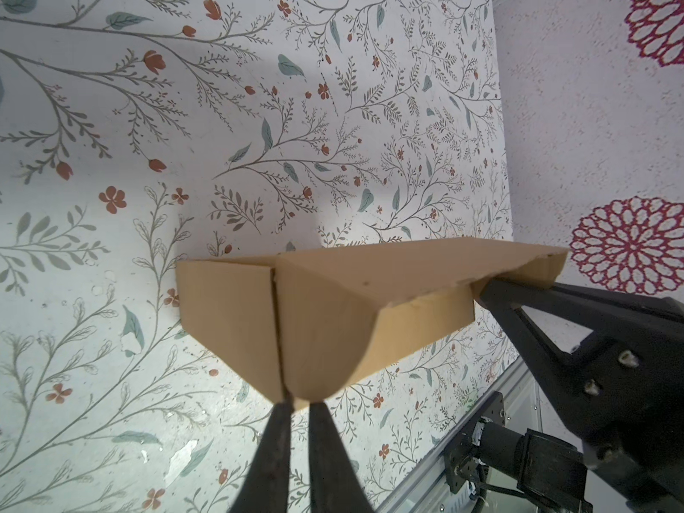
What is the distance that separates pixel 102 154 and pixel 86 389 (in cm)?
15.3

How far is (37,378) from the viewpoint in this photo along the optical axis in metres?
0.159

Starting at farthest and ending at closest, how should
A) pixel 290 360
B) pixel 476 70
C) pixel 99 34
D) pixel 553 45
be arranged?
pixel 553 45, pixel 476 70, pixel 99 34, pixel 290 360

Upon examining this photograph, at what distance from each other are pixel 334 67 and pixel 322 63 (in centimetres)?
1.7

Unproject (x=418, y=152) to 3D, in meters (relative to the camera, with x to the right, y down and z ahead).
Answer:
(0.108, -0.141, 0.433)

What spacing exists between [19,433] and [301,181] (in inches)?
10.81

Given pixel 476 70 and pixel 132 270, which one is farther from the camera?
pixel 476 70

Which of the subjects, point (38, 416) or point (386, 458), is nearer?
point (38, 416)

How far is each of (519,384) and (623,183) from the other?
1.348ft

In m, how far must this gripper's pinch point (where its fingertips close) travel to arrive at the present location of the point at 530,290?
0.143

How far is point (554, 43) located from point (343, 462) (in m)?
0.813

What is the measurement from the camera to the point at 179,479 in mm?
216

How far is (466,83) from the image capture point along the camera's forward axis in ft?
1.754

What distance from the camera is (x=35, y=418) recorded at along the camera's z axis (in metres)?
0.158

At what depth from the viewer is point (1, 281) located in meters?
0.148

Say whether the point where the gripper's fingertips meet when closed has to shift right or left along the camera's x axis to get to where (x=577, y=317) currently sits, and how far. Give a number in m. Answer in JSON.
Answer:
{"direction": "right", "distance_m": 0.130}

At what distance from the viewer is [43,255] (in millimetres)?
161

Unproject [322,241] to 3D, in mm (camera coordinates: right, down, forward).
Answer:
(-23, -15, 314)

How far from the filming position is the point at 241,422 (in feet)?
0.821

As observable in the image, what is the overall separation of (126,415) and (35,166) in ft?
0.560

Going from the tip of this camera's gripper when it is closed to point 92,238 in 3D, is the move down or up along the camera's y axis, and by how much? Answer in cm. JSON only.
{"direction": "up", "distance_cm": 6.1}

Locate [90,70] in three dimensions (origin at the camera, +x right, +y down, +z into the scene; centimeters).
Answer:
(-17.5, -12.2, 17.7)

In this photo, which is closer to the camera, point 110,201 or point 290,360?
point 290,360

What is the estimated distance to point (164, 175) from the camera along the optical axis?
20.9 cm

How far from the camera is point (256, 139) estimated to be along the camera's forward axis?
261 millimetres

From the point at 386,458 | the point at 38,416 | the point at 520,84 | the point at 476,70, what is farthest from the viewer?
the point at 520,84

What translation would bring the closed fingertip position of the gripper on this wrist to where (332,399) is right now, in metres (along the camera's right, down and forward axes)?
(0.000, 0.100, 0.226)
